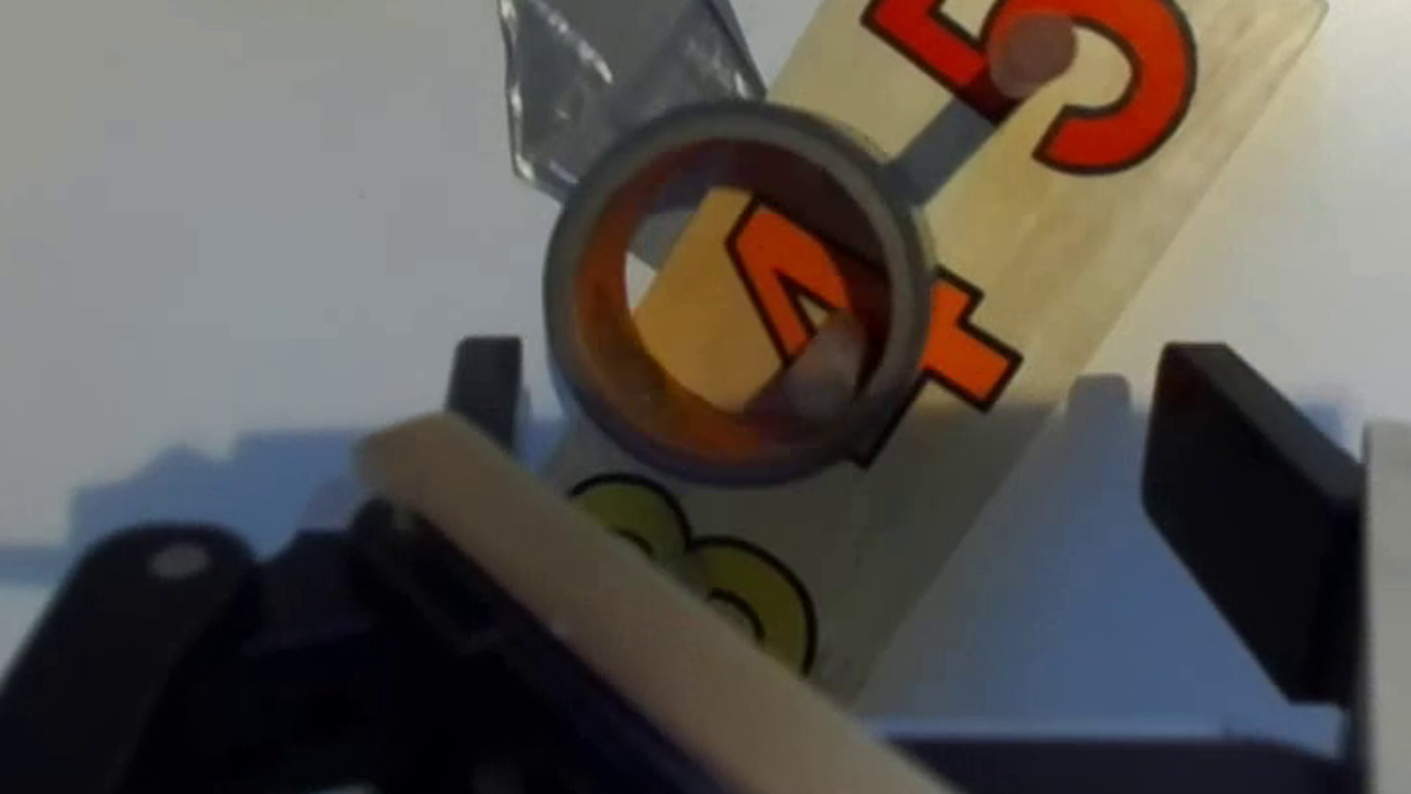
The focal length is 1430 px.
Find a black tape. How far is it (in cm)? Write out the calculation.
Location: (619, 339)
Edges: (712, 485), (759, 103)
Size in pixels = sqrt((759 - 712)^2 + (485 - 103)^2) = 385 px
True size ≈ 4.9 cm
Depth = focal length * true size / size in pixels = 1430 * 4.9 / 385 = 18.2 cm
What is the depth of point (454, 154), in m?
0.217
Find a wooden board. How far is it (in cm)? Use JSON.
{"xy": [1055, 290], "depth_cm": 18.8}
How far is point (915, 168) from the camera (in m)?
0.192
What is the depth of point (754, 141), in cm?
18.4
